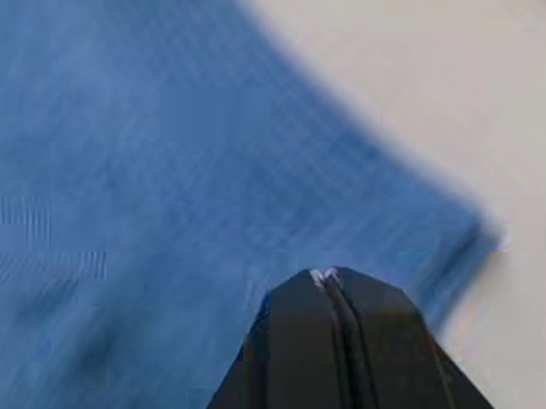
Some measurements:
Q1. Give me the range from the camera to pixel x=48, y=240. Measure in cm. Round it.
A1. 13 cm

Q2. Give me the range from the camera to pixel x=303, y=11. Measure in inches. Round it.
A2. 6 in

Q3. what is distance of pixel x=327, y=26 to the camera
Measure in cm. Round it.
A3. 16 cm

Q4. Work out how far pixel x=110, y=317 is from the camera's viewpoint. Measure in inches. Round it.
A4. 5 in

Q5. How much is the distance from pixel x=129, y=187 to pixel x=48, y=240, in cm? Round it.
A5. 2 cm

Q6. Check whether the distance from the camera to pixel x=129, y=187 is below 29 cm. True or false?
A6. true

